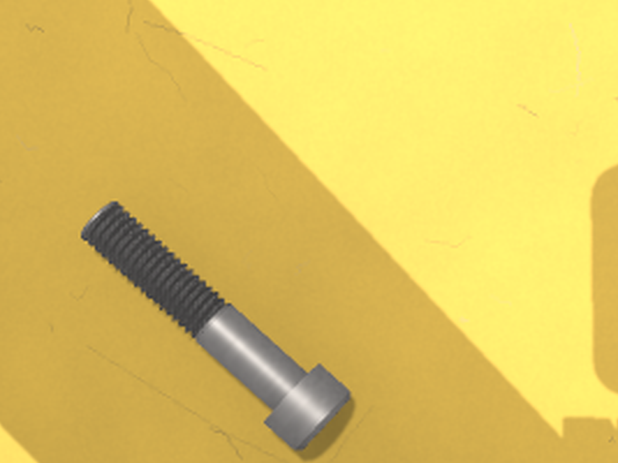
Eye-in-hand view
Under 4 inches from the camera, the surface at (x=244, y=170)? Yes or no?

No.

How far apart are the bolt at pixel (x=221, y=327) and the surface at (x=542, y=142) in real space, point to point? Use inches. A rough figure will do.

Approx. 2 inches.

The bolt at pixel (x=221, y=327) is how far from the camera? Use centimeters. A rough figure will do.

Approx. 20 centimeters.

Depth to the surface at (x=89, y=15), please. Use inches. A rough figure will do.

Approx. 8 inches.

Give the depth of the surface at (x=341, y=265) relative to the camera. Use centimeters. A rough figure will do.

Approx. 21 centimeters.

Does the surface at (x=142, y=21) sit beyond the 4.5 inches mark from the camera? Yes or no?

Yes.

